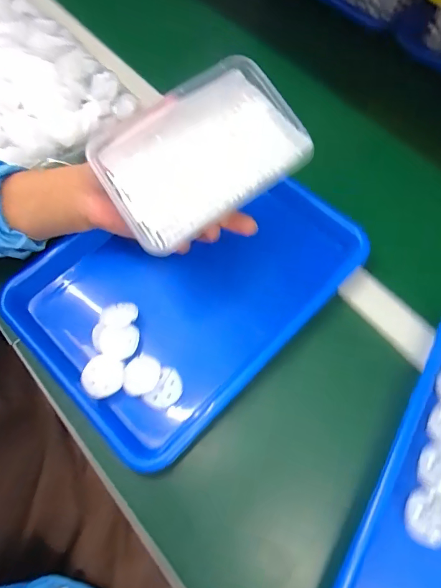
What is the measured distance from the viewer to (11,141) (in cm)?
49.2

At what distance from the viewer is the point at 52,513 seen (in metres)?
0.383

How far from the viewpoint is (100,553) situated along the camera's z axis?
43.7cm

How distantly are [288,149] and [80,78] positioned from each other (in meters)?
0.332

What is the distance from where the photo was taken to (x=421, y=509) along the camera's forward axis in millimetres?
341

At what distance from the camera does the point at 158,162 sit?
0.351 metres

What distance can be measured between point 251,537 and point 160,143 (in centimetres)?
65.3

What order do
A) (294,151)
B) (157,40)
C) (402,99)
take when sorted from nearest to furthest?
(294,151), (402,99), (157,40)

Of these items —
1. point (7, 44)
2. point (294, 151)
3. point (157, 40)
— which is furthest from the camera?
point (157, 40)

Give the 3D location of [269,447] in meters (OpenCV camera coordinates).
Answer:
(0.091, 0.284, 0.765)

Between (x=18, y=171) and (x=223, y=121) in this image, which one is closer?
(x=223, y=121)

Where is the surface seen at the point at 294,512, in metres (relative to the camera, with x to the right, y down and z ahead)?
(0.125, 0.372, 0.702)

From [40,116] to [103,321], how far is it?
0.286 m

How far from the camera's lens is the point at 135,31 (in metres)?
0.848

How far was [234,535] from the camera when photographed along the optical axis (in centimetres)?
70.8

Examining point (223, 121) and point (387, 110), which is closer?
point (223, 121)

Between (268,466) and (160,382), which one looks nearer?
(160,382)

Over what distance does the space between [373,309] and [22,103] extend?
1.583 feet

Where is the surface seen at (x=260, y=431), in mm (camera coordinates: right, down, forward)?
(76, 260, 782)

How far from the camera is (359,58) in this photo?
0.651 meters

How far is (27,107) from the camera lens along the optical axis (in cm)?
51.0

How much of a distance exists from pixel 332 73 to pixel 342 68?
0.019 meters

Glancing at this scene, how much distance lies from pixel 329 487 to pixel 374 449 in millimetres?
140
